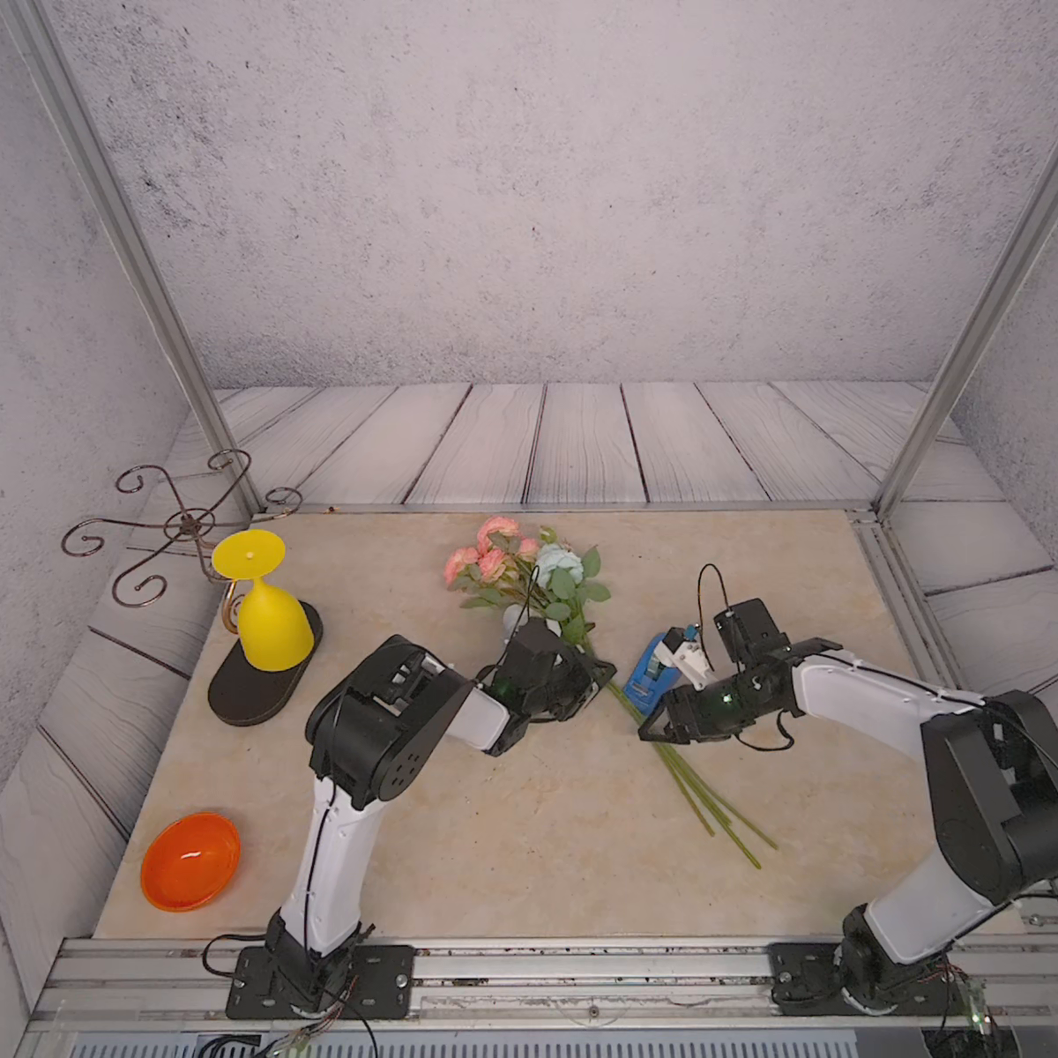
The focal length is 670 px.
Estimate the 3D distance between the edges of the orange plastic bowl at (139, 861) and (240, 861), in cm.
11.0
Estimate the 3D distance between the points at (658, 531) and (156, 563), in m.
0.796
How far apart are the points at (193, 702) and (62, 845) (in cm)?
25.3
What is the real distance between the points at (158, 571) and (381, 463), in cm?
53.9
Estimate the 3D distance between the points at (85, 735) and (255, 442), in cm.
55.1
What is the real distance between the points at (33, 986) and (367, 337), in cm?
90.5
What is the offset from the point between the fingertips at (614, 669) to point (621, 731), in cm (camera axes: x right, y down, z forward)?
0.3, 7.9, -4.7
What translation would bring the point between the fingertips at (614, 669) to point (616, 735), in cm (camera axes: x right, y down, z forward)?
-0.3, 8.5, -4.8
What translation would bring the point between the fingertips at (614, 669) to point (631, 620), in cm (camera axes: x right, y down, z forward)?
3.7, -6.5, 8.6
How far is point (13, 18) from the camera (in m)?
0.700
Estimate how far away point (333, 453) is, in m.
1.184
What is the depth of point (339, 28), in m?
0.736
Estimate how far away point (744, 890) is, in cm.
81.5
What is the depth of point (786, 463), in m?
1.212
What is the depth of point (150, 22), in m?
0.728
